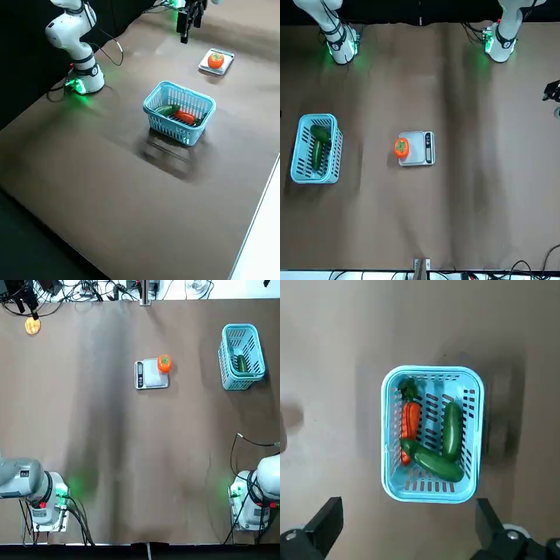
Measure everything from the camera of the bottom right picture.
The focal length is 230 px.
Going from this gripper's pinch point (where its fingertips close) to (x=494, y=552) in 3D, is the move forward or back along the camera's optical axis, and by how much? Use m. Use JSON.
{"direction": "back", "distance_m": 0.073}

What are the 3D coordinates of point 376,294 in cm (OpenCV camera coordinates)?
(-10.7, -30.8, 55.6)

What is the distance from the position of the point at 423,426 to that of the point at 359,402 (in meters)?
0.182

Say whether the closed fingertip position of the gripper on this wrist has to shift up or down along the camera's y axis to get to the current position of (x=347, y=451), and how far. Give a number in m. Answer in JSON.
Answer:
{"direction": "down", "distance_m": 0.031}

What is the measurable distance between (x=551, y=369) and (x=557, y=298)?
16.8cm

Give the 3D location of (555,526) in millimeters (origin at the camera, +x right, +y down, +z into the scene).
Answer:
(377, 296, 616)

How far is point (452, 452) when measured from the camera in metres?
0.557

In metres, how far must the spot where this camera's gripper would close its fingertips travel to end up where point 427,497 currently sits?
0.321

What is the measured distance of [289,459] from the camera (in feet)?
2.060

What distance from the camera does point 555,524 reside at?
615 mm

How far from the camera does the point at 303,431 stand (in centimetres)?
61.5

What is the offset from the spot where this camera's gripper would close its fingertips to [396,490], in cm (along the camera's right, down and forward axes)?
(-4.3, 9.3, 32.2)

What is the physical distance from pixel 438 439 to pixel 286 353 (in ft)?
1.487

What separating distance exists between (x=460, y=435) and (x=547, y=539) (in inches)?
15.74

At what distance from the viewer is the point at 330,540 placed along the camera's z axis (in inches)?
4.79

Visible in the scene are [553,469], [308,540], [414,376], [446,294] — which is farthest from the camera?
[553,469]

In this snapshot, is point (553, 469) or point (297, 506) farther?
point (297, 506)

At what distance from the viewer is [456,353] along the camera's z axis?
22.25 inches

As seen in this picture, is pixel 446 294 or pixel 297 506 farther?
pixel 297 506

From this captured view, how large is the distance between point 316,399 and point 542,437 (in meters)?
0.604

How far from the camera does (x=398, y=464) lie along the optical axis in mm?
555

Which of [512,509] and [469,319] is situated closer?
[469,319]

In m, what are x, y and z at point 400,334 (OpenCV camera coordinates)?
(-0.049, -0.215, 0.566)

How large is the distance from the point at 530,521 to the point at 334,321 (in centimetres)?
74.6

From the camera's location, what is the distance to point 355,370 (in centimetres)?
58.4

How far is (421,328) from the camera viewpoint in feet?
1.841

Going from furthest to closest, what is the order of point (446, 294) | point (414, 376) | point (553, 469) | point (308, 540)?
point (553, 469), point (446, 294), point (414, 376), point (308, 540)
